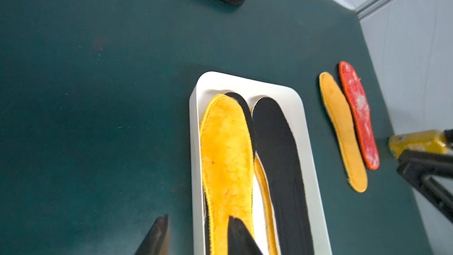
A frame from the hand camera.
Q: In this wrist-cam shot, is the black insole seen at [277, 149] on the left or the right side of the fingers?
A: Right
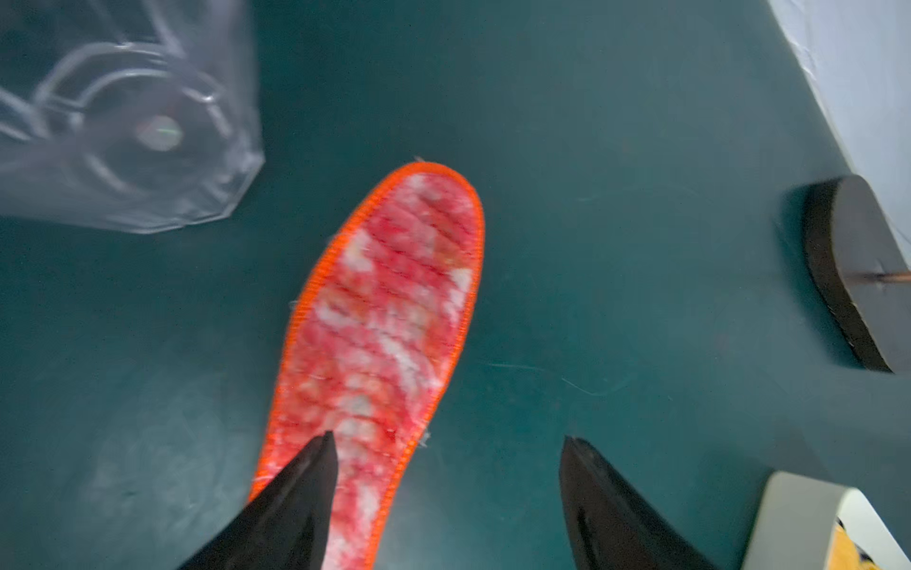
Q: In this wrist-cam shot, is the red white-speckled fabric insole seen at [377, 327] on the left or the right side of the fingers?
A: Left
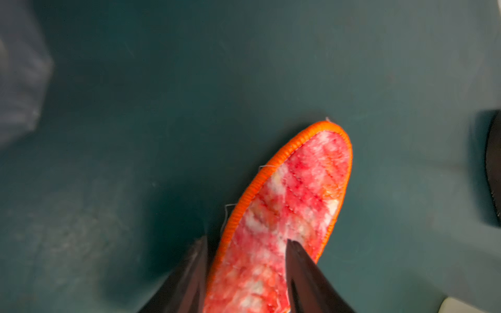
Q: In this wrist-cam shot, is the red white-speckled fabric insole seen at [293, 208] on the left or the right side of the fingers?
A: Right
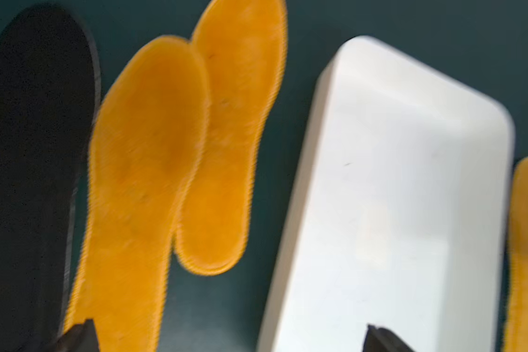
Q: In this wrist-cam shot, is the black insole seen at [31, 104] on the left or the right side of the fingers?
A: Left
